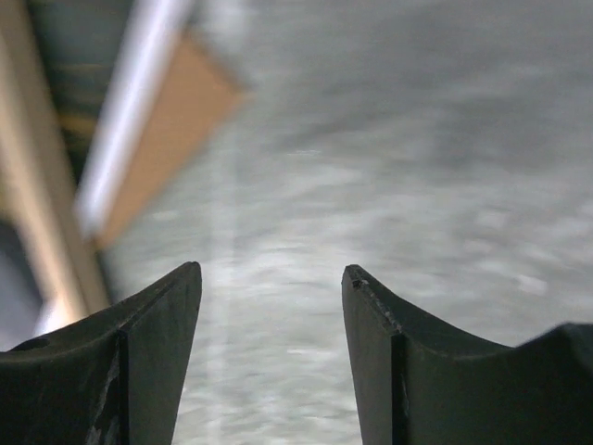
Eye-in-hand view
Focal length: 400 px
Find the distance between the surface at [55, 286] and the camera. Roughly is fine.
Approximately 9 inches.

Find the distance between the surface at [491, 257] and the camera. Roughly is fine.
Approximately 8 inches.

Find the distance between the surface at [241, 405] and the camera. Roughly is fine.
Approximately 10 inches.

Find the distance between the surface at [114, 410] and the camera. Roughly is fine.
Approximately 3 inches.

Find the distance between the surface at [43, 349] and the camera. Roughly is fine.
Approximately 3 inches.

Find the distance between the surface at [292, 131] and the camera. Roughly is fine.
Approximately 7 inches.

